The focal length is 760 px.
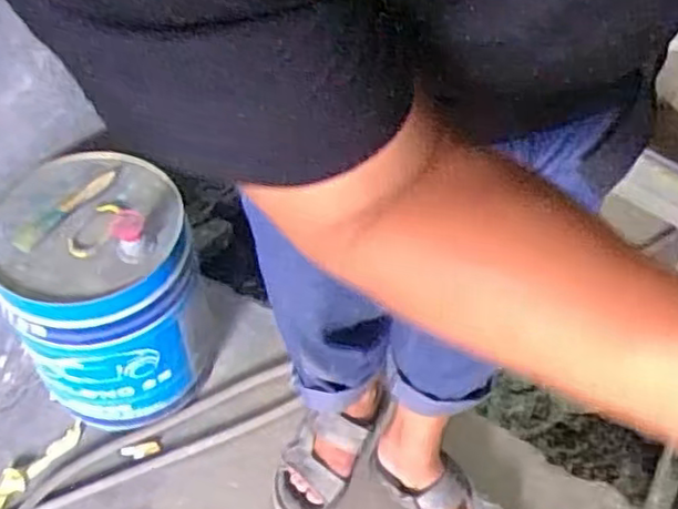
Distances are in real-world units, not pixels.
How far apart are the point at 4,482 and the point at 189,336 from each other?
351 mm

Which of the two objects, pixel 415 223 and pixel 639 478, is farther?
pixel 639 478

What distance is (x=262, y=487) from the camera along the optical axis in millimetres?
1123

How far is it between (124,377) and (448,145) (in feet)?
2.702

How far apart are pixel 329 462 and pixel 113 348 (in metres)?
0.354

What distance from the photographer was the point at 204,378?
125.7cm

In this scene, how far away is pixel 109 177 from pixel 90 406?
13.29 inches

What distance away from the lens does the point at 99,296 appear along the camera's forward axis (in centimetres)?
95.7

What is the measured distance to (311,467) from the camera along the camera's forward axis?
1.113 metres

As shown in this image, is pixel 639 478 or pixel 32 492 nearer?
pixel 32 492

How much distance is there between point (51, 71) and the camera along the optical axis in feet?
3.335

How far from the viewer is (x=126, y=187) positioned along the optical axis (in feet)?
3.424

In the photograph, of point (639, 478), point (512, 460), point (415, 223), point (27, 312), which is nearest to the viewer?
point (415, 223)

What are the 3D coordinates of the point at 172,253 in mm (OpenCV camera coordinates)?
(-219, -2, 1001)

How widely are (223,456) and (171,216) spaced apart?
38.3cm

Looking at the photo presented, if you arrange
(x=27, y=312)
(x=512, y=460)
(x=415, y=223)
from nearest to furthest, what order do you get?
(x=415, y=223) → (x=27, y=312) → (x=512, y=460)

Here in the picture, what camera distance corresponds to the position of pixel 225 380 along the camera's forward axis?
1281 millimetres

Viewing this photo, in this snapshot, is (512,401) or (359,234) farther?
(512,401)

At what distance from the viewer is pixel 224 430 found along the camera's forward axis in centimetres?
119.1

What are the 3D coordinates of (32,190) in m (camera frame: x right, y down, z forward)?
(-0.426, -0.089, 1.060)

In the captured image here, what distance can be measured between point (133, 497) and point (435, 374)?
1.703 ft

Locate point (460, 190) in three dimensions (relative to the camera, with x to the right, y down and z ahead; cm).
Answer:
(5.3, -2.8, 33.6)

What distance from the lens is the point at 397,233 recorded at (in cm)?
33.8
